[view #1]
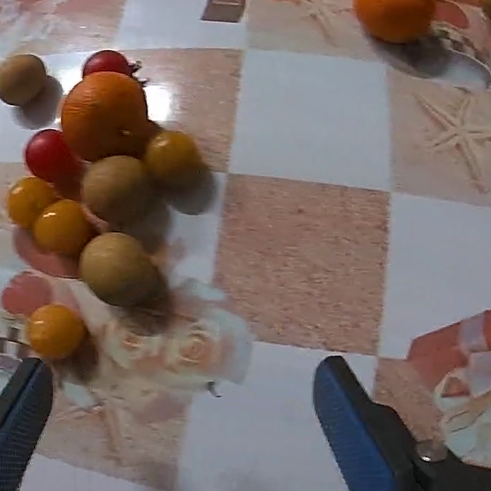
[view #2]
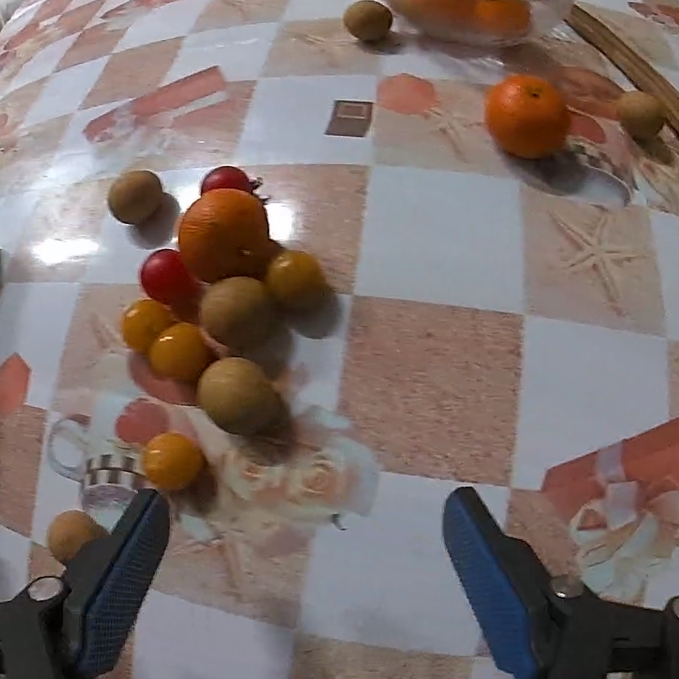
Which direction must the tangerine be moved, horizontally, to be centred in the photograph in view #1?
Left
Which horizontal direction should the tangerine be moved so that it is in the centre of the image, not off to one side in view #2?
Left
